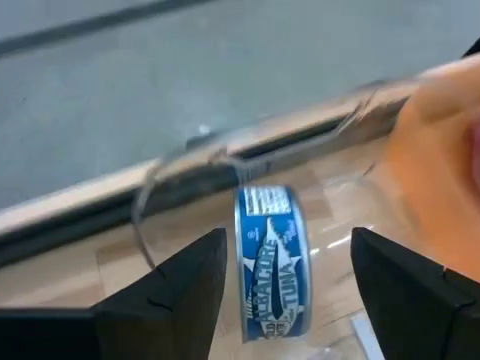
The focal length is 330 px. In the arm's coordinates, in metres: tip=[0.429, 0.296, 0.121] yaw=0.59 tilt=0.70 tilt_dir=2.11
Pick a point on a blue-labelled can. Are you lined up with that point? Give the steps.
Blue-labelled can: at (273, 260)
Where the gripper would land if lowered vertically: (281, 253)
Gap right in the picture: about -0.004 m
Gap up in the picture: about -0.002 m
Picture right, in the arm's axes = (cos(yaw), sin(yaw)) = (cos(0.59), sin(0.59)) = (0.831, 0.556)
Picture up, in the arm's axes = (-sin(yaw), cos(yaw)) = (-0.556, 0.831)
Move = gap right * picture right + gap up * picture up = -0.004 * (0.831, 0.556) + (-0.002) * (-0.556, 0.831) = (-0.002, -0.004) m
New position = tip + move = (0.429, 0.296) + (-0.002, -0.004) = (0.427, 0.292) m
Length of the move = sqrt((-0.002)^2 + (-0.004)^2) = 0.004 m
Lined up (within 0.02 m)? 0.004 < 0.02, so yes
